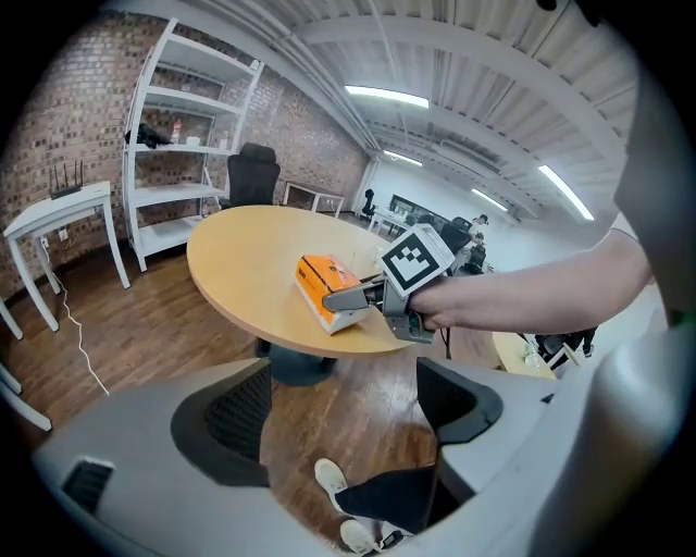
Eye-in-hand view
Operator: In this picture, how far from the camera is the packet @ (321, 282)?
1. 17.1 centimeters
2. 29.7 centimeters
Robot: 2. 29.7 centimeters
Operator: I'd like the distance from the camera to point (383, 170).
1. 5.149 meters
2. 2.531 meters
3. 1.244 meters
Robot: 1. 5.149 meters
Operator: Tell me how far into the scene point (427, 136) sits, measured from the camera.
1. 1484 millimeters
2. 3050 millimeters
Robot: 2. 3050 millimeters
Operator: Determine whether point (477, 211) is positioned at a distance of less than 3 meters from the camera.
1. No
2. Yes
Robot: 1. No
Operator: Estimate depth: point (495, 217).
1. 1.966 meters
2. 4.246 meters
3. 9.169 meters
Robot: 2. 4.246 meters
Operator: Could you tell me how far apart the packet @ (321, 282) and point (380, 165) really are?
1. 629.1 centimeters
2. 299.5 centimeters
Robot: 1. 629.1 centimeters
